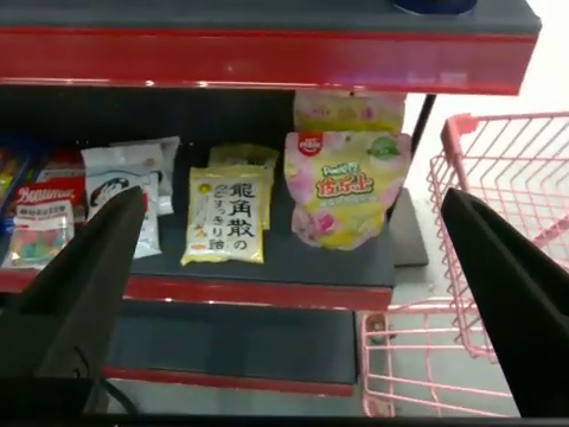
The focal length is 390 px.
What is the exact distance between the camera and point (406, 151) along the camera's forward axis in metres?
0.54

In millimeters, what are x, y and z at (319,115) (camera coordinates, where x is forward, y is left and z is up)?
(578, -51, 145)

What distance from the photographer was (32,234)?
616 millimetres

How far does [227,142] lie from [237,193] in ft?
0.40

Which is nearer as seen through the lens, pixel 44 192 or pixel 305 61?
pixel 305 61

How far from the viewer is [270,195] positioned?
0.71 meters

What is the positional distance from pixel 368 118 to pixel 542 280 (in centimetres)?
51.8

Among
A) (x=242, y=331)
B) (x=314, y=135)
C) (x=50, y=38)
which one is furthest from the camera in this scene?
(x=242, y=331)

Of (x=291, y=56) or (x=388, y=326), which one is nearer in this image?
(x=291, y=56)

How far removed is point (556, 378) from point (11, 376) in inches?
3.81

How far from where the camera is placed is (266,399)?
98.3 cm

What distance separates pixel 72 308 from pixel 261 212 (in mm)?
602

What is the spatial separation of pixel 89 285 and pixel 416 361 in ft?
3.56

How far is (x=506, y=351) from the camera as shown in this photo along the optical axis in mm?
92

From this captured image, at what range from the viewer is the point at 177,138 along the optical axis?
73.1 centimetres

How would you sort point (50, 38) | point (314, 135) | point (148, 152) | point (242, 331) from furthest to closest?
point (242, 331) → point (148, 152) → point (314, 135) → point (50, 38)

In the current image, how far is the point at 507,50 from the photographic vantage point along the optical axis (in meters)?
0.28

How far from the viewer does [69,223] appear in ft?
2.03

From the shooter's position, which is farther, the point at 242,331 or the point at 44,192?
the point at 242,331

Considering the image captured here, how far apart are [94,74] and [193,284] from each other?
0.40 m

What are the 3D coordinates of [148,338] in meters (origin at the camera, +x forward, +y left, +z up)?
(0.919, 0.329, -0.304)

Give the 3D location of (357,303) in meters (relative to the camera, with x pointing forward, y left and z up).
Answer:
(0.638, -0.118, -0.146)

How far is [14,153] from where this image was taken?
0.70m
